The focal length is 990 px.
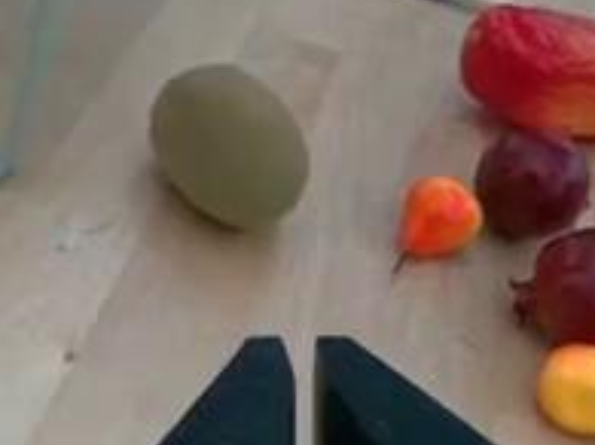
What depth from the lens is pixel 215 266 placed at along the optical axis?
1.209 ft

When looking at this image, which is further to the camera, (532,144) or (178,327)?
(532,144)

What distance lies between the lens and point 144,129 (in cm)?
41.8

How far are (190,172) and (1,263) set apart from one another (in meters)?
0.079

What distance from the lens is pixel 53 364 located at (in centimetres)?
31.1

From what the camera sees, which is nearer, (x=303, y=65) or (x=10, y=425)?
(x=10, y=425)

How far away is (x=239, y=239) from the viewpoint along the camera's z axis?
385mm

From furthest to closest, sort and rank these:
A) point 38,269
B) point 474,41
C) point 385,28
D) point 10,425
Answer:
point 385,28 > point 474,41 > point 38,269 > point 10,425

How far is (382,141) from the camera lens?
1.542ft

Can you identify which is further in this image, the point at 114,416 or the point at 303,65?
the point at 303,65

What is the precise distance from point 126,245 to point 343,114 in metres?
0.154

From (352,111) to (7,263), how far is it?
0.204 metres

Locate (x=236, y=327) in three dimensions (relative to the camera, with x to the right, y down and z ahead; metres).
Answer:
(-0.022, 0.037, 0.349)

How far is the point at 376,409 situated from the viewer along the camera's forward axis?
0.087 meters

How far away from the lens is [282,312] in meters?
0.362

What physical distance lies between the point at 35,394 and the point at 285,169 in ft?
0.422

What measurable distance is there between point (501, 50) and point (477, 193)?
0.086m

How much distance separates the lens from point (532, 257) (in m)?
0.435

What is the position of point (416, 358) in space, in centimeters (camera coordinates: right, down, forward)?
(4.3, 4.9, 36.8)

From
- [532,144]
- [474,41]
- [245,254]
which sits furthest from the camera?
[474,41]

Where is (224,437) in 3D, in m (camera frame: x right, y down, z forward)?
(-0.006, 0.017, 0.079)

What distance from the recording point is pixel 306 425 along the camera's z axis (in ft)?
1.010

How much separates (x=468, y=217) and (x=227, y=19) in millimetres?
180
